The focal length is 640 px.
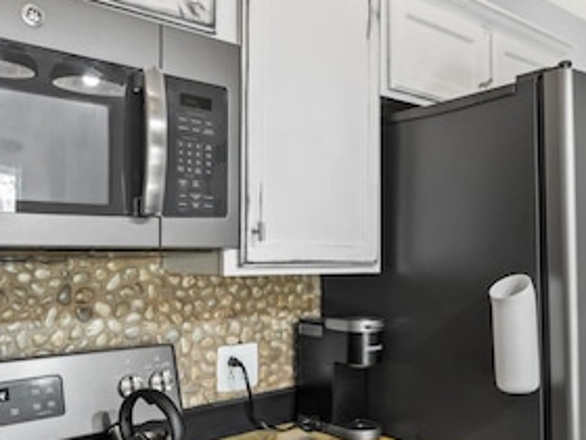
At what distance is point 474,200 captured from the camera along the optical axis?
4.73ft

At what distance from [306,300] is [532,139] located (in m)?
0.83

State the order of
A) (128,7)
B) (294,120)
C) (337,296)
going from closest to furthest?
(128,7), (294,120), (337,296)

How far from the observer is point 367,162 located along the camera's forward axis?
1595 mm

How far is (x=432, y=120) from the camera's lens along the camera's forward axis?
157 centimetres

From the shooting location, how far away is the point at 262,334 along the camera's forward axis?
5.83 ft

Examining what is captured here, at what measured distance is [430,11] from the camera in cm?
176

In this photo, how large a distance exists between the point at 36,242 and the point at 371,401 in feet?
3.23

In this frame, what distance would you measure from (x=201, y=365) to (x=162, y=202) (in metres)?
0.63

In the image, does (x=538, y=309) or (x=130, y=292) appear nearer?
(x=538, y=309)

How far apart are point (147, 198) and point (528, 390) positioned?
2.72ft

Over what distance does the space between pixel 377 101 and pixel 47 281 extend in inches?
34.3

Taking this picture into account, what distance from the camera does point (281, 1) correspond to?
1.43 meters

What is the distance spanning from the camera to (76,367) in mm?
1387

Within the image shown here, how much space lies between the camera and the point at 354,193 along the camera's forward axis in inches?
61.8

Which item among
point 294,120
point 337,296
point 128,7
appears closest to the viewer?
point 128,7

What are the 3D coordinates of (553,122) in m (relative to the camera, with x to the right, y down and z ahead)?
(0.54, -0.20, 1.28)

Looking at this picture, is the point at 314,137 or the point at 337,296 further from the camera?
the point at 337,296

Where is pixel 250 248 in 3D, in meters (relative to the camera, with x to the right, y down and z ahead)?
(-0.08, 0.06, 1.37)

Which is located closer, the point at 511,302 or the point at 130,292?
the point at 511,302

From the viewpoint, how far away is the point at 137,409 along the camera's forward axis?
1436mm

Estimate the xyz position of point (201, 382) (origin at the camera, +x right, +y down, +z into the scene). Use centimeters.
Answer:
(-22, 41, 166)

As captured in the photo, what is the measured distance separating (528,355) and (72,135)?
36.9 inches
